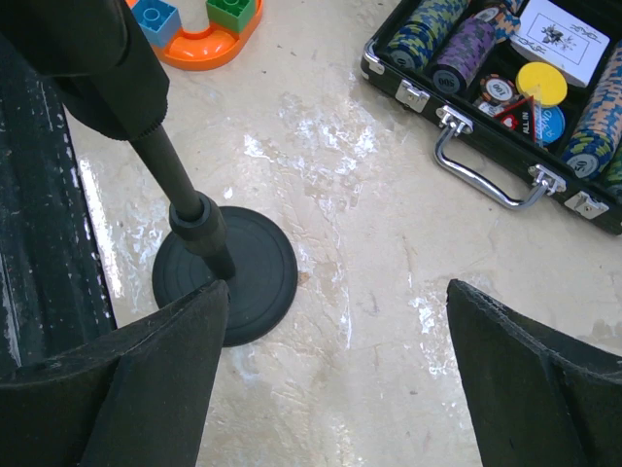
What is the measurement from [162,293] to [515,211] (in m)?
0.309

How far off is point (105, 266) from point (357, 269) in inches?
7.72

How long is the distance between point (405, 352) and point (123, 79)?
0.953 feet

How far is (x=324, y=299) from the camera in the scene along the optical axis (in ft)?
1.108

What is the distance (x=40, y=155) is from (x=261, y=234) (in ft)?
0.627

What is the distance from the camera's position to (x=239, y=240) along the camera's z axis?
13.06 inches

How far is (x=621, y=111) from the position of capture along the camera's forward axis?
0.361 meters

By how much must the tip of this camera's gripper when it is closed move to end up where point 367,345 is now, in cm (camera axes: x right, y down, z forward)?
(3.7, 6.0, 18.1)

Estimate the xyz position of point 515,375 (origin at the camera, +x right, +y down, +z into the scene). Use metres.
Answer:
(0.045, 0.031, 0.088)

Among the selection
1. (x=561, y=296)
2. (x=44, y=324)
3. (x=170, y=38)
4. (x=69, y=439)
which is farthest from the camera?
(x=170, y=38)

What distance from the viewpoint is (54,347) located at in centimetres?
30.9

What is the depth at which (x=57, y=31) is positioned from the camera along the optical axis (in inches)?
2.39

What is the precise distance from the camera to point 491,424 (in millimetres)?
103

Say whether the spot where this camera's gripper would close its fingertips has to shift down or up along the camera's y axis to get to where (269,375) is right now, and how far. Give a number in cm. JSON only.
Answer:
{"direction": "down", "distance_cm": 7.8}

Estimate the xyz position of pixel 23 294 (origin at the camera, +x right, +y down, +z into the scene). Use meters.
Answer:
(-0.208, 0.044, 0.319)

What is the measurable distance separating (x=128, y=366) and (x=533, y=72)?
0.440m

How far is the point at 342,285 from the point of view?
342 millimetres

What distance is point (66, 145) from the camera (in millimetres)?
358

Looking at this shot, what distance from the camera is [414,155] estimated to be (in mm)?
384

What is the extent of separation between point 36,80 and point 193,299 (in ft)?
1.163

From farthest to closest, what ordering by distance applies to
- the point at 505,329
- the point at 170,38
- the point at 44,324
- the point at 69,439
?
the point at 170,38 > the point at 44,324 > the point at 505,329 > the point at 69,439

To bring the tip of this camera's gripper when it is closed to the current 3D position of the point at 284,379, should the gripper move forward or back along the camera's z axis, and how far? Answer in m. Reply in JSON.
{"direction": "forward", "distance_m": 0.170}

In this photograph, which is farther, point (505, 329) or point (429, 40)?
point (429, 40)

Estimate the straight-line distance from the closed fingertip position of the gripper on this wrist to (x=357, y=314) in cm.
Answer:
19.4

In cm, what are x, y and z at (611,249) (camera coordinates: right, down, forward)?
(28.0, 1.5, 37.1)

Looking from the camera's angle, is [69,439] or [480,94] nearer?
[69,439]
